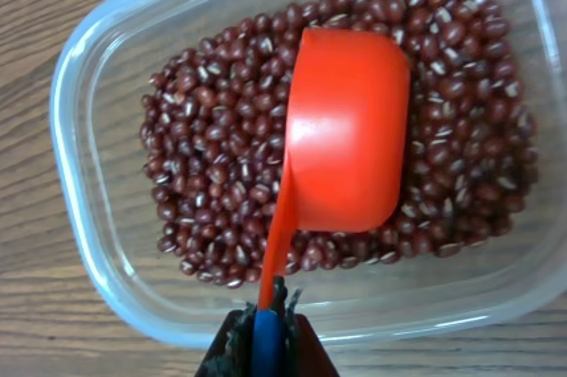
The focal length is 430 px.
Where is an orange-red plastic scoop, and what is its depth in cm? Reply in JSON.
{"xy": [346, 111], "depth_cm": 11.6}
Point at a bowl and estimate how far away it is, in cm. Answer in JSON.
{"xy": [423, 296], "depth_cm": 18.3}
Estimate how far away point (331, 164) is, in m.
0.118
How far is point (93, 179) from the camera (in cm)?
23.4
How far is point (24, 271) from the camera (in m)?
0.259
